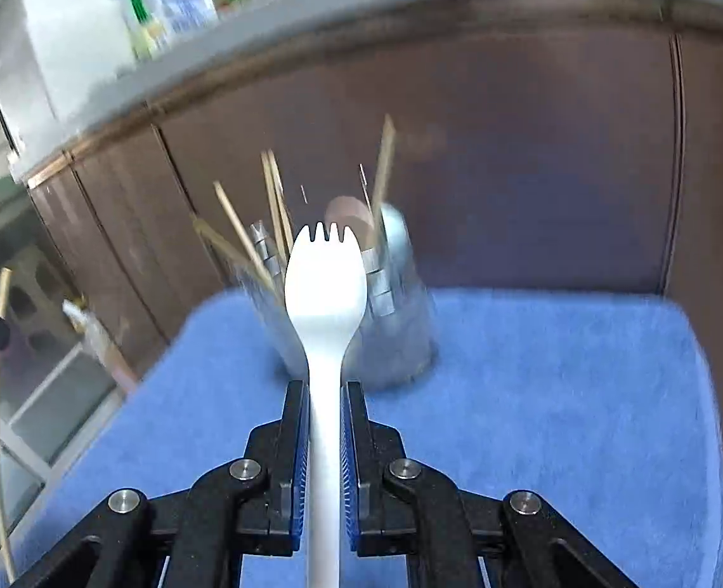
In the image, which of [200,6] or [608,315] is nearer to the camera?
[608,315]

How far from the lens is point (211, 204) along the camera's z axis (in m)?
0.46

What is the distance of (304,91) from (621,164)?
0.30 metres

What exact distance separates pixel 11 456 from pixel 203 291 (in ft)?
2.77

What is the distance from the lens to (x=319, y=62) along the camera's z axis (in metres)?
0.31

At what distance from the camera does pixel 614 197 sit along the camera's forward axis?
11.57 inches

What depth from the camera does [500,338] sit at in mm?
332

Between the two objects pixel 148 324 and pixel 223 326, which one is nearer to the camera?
pixel 223 326

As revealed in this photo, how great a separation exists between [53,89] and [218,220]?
39.9cm

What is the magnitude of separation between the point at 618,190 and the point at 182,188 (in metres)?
0.49

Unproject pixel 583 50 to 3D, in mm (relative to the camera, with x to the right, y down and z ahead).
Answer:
(182, -190, 229)

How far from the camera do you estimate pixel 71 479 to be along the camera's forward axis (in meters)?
0.29

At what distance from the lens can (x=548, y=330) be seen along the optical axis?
32.2 cm

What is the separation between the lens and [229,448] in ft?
1.00

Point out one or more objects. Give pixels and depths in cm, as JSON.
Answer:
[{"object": "holder", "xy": [396, 317], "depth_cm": 28.0}, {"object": "white spork", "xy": [326, 303], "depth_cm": 11.8}, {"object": "chopsticks", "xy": [273, 209], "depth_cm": 31.2}, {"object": "mat", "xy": [568, 399], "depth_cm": 26.1}]

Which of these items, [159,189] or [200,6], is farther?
[200,6]

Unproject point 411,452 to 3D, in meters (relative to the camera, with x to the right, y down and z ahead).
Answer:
(0.038, 0.114, 0.266)

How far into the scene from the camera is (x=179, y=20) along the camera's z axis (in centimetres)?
52.0
